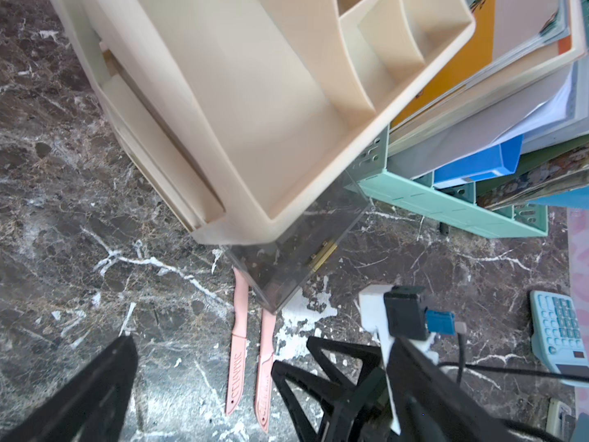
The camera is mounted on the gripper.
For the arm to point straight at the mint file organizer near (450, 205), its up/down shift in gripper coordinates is 10.8cm down.
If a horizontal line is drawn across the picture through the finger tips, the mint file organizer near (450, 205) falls above it.
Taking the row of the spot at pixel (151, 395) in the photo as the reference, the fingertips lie above it.
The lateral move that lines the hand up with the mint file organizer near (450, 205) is 28.3cm right.
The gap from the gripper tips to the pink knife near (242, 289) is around 27.5cm.
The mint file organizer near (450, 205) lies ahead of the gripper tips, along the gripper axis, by 29.4cm.
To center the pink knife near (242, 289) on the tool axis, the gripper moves 2.2cm left and 17.8cm down.
